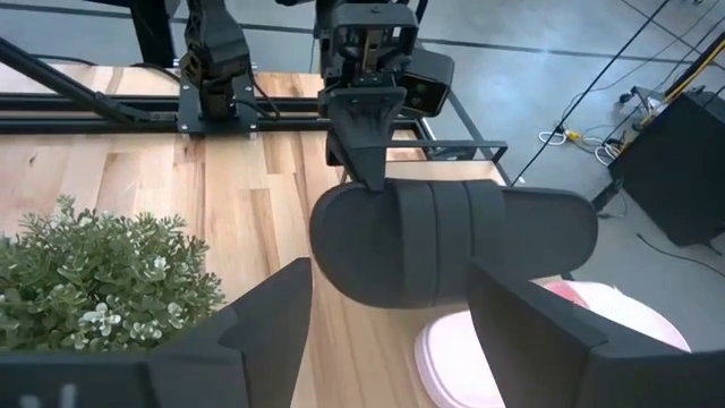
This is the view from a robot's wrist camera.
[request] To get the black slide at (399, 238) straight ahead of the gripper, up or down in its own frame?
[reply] down
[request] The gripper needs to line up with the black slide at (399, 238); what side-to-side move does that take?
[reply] 0.019 m right
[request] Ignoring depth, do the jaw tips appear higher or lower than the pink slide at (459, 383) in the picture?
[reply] higher
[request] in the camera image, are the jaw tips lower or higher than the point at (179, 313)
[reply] higher
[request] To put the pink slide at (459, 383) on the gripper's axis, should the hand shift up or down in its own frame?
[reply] down
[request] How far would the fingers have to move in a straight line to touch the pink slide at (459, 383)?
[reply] 0.226 m
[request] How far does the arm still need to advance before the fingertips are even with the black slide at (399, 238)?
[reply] 0.150 m
